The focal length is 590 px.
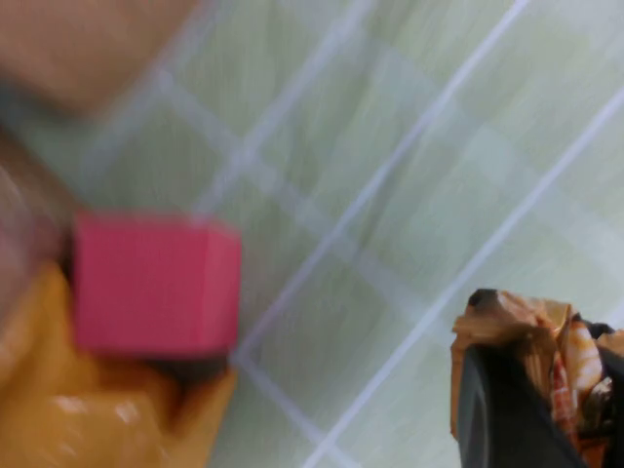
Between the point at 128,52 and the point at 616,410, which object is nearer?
the point at 616,410

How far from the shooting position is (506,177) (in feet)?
0.88

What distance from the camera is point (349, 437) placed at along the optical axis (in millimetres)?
259

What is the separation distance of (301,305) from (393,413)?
0.06 meters

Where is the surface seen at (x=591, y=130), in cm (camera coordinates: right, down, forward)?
(12.8, -5.1, 26.8)

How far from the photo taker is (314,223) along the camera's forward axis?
272 mm

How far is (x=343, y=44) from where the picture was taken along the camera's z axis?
0.912 feet

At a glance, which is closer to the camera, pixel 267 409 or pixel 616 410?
pixel 616 410

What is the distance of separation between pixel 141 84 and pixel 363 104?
0.11 meters

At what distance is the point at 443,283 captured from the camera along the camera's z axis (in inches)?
10.30

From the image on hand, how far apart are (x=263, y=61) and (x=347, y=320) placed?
5.08 inches

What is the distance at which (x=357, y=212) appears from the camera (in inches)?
10.62

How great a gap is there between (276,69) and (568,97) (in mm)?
135

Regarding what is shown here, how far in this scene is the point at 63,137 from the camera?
293 mm

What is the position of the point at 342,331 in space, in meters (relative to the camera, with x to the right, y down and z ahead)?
(0.015, 0.040, 0.263)

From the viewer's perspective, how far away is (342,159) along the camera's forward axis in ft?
0.90

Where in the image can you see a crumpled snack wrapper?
[507, 326]
